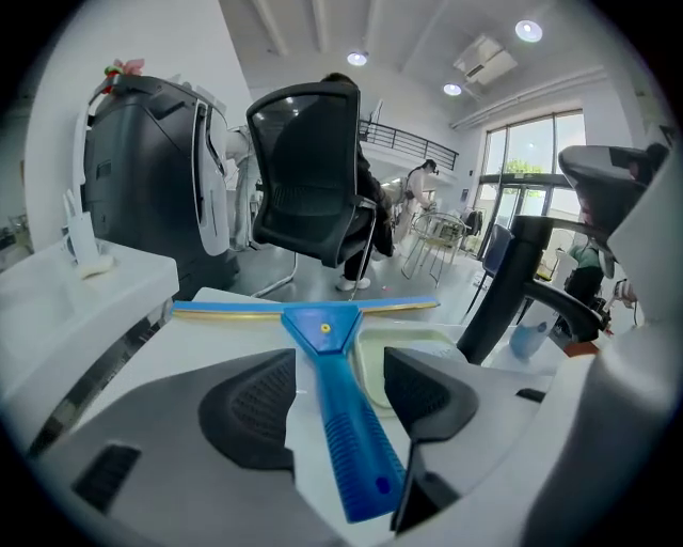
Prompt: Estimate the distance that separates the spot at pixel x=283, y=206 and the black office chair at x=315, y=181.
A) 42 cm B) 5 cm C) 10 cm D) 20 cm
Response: D

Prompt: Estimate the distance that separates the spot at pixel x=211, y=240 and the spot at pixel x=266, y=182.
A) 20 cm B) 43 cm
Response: B

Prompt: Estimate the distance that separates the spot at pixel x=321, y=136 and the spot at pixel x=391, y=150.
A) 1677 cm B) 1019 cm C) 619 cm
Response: C

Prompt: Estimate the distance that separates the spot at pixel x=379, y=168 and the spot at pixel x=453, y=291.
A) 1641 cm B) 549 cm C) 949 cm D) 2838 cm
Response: B

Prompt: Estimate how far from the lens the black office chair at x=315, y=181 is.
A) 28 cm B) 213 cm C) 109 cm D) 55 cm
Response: D

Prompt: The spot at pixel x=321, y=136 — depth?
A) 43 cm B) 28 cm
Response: A

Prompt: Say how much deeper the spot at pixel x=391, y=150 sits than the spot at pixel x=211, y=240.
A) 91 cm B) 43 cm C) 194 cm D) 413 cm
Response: D

